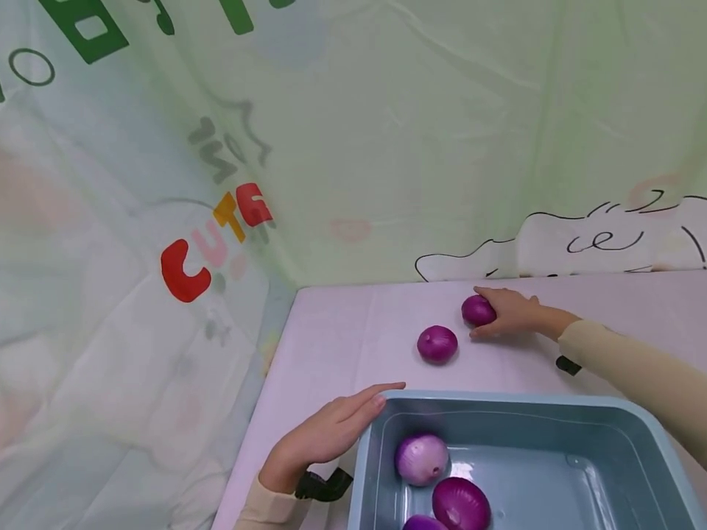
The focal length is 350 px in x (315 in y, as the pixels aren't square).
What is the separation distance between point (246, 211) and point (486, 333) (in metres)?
0.524

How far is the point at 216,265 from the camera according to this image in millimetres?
596

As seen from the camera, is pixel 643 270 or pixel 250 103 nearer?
pixel 250 103

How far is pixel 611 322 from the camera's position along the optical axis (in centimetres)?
64.4

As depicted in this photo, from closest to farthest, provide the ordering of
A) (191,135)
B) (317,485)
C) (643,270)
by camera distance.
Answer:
(317,485) → (191,135) → (643,270)

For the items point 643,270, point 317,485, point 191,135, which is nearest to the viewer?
point 317,485

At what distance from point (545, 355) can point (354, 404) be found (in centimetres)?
36.7

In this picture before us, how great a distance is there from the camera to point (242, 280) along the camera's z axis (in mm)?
669

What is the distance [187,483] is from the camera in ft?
1.677

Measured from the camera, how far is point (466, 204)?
2.005ft

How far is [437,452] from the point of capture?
19.39 inches

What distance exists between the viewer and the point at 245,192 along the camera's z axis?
2.210 ft

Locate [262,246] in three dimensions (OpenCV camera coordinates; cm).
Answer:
(-19.3, -4.2, 74.5)

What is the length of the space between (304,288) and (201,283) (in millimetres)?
369

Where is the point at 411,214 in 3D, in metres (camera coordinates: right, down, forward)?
(0.108, -0.104, 0.655)

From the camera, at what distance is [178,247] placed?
52.1 centimetres

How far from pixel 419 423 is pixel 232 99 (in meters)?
0.607

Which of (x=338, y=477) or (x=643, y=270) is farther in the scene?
(x=643, y=270)

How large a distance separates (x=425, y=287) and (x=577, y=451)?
16.67 inches

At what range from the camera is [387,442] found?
0.480m

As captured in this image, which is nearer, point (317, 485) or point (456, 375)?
point (317, 485)

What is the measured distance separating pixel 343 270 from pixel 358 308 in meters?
0.106

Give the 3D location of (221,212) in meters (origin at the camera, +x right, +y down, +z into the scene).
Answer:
(-0.233, -0.102, 0.619)
